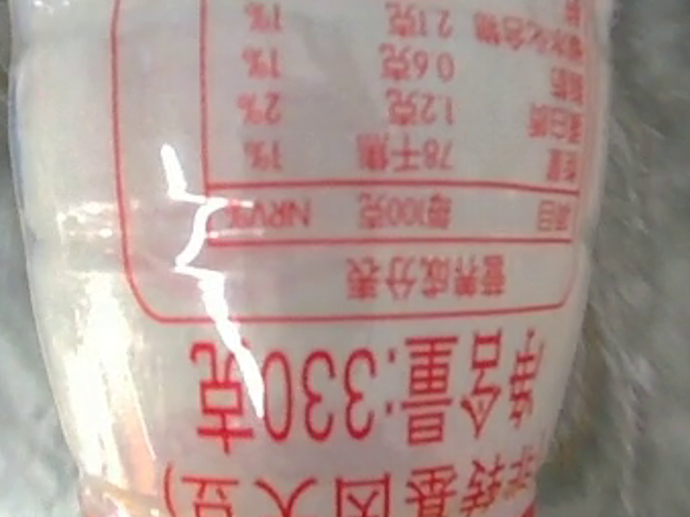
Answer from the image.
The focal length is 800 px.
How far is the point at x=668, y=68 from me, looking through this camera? 16.5 cm
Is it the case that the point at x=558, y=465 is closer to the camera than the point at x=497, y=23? no
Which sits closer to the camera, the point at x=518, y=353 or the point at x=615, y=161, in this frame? the point at x=518, y=353
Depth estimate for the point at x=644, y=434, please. 15.3 cm
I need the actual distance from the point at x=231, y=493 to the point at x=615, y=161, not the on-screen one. 13.1 cm
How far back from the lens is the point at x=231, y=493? 5.3 cm
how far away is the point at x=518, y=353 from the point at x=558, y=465 10.7 cm
